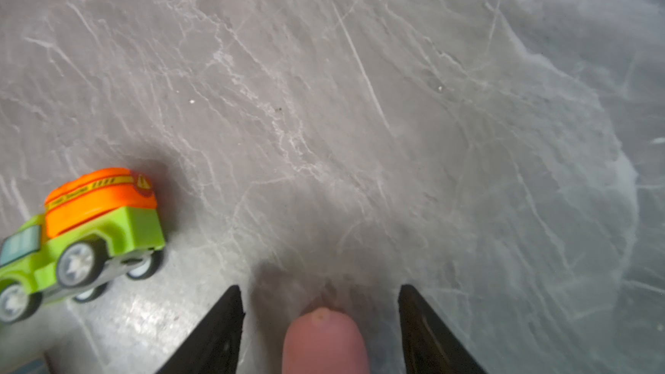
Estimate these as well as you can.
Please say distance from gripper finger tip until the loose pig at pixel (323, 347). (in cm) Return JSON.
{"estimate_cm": 1.6}

